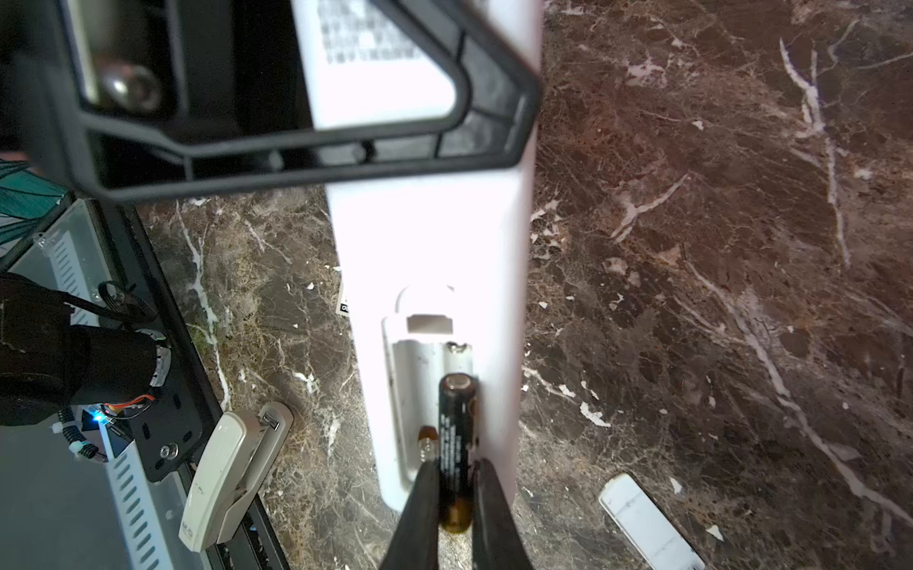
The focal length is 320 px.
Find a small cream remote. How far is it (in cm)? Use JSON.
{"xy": [232, 469], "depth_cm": 23.6}
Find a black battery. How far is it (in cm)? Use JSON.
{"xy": [457, 429], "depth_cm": 8.4}
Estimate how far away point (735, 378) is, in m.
0.204
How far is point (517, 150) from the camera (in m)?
0.061
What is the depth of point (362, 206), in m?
0.074
